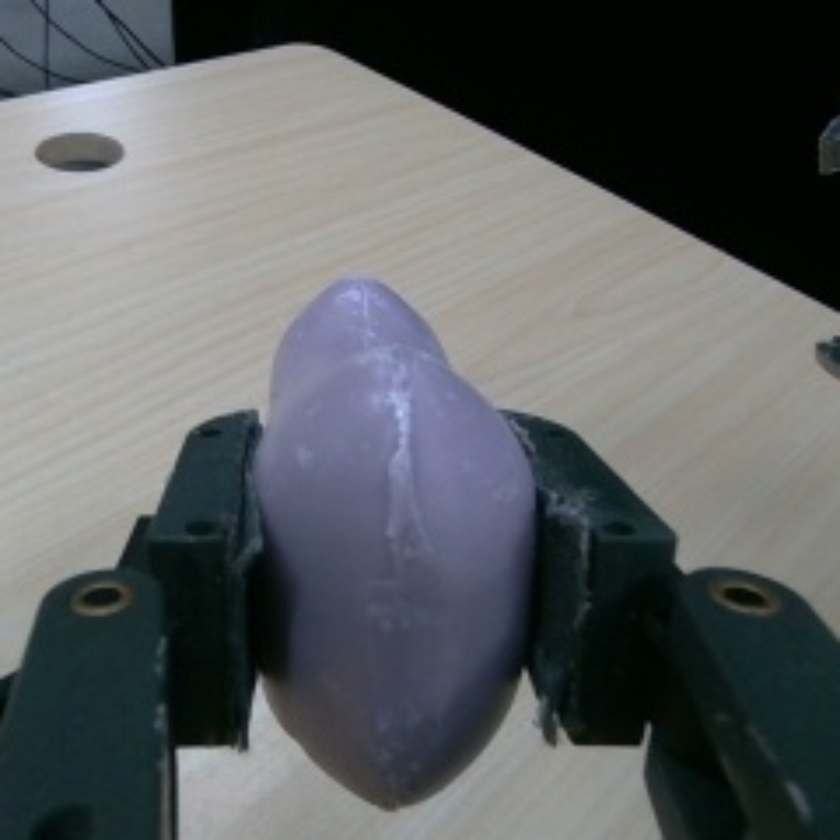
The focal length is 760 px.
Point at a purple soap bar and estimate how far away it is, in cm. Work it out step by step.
Location: (390, 460)
Edge pixels: (267, 544), (533, 544)
Size in the image = 533 - 267 = 266 px
Real size ≈ 2.8 cm
Distance = focal length × real size / size in the image = 760 × 2.8 / 266 = 8.0 cm
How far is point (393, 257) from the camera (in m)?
0.397
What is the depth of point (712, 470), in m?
0.306
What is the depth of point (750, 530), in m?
0.285
